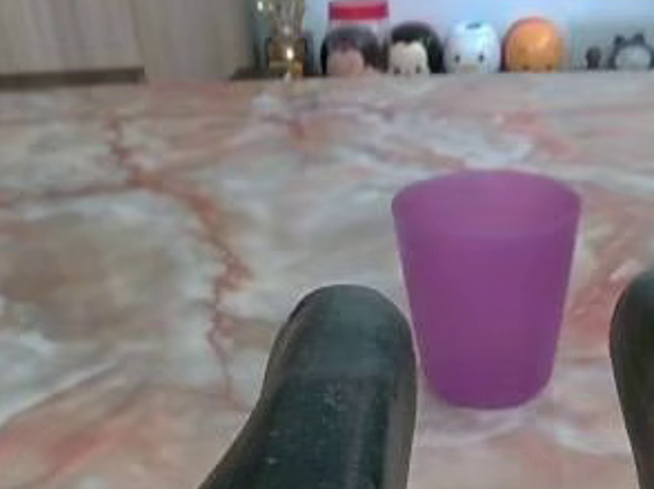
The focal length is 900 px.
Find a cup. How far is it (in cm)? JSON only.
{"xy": [488, 287], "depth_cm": 33.4}
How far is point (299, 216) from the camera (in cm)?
58.0
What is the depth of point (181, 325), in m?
0.444
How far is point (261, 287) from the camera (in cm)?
48.2
